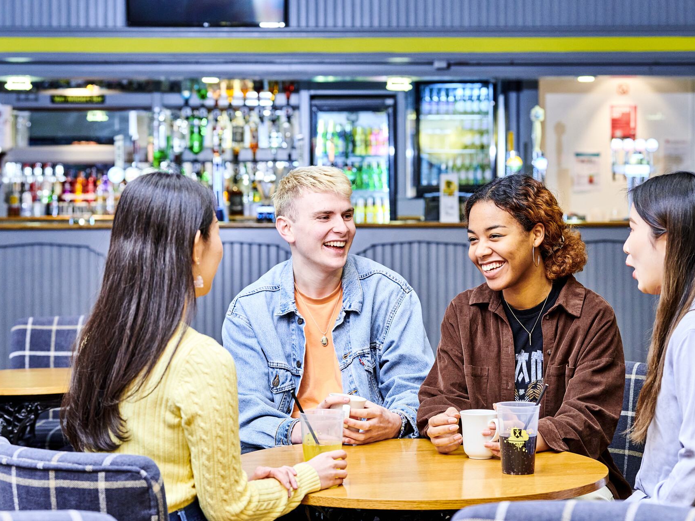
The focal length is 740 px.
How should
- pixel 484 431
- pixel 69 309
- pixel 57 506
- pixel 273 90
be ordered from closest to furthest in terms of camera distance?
pixel 57 506
pixel 484 431
pixel 69 309
pixel 273 90

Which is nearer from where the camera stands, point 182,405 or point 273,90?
point 182,405

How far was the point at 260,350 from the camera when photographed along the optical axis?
2.19m

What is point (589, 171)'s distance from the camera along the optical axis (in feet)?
24.9

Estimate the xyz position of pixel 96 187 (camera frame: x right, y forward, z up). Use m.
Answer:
(-2.57, 7.60, 0.75)

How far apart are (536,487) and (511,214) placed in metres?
0.82

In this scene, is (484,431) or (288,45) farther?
(288,45)

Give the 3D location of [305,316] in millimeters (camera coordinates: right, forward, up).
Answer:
(-132, 2319, -176)

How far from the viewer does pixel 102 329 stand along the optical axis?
1.39 m

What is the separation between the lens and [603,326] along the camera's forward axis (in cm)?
183

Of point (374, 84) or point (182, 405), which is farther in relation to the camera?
point (374, 84)

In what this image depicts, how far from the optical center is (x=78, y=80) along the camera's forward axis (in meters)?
5.97

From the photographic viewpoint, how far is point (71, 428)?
1.40 meters

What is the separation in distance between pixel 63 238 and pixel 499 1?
380 cm

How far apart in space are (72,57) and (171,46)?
2.53 feet

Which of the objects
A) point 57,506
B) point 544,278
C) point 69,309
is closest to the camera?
point 57,506

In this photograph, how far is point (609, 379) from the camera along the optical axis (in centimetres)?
178

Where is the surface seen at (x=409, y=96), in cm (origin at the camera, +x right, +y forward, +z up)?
(62, 747, 165)

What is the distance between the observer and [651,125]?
759cm

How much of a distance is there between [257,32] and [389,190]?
7.50 ft

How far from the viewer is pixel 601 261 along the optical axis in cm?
501

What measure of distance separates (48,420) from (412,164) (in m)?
4.87

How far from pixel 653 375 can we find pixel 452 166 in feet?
19.8
